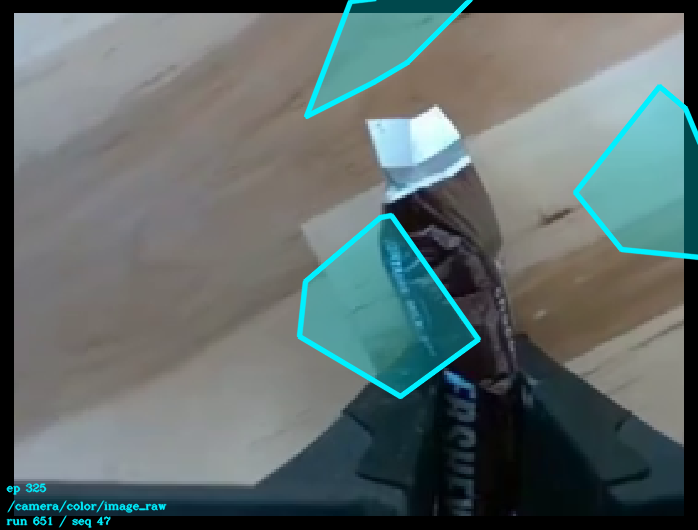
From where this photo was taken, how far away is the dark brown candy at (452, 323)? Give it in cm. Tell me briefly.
I'd say 8.3 cm.
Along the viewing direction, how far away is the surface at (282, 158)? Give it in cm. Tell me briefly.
Estimated at 9.7 cm.
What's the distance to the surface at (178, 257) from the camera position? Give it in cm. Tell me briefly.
Somewhere near 10.1 cm.
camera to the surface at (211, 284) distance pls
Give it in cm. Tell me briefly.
Around 10.1 cm.
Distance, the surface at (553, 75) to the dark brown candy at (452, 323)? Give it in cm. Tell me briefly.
About 4.2 cm, straight-line.
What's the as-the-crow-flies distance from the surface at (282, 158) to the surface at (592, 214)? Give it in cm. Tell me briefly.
Approximately 5.0 cm.
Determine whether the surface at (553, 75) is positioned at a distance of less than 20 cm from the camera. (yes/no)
Yes.
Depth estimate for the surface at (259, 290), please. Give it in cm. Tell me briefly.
About 10.0 cm.
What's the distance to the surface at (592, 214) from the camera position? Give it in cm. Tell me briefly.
Around 9.2 cm.
